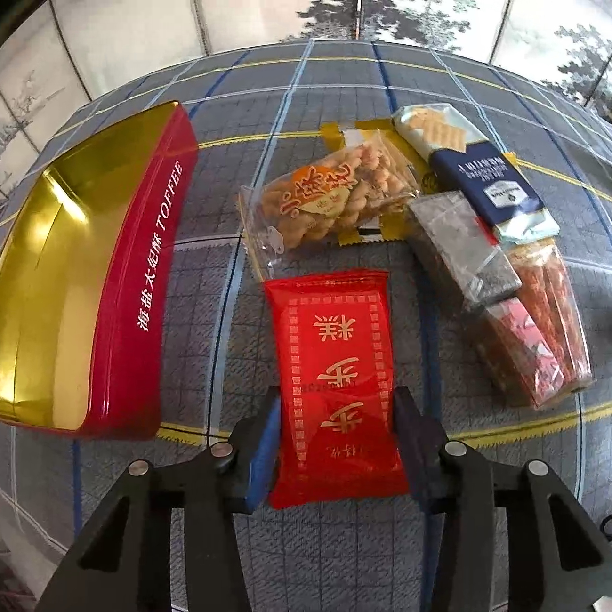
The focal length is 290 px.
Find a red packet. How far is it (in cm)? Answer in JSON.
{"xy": [339, 449], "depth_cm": 10.0}
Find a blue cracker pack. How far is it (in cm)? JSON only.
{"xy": [498, 192], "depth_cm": 13.2}
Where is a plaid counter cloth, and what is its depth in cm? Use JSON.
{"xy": [258, 107], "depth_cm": 21.7}
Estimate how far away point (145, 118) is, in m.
0.153
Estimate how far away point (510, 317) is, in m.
0.110
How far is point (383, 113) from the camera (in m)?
0.212
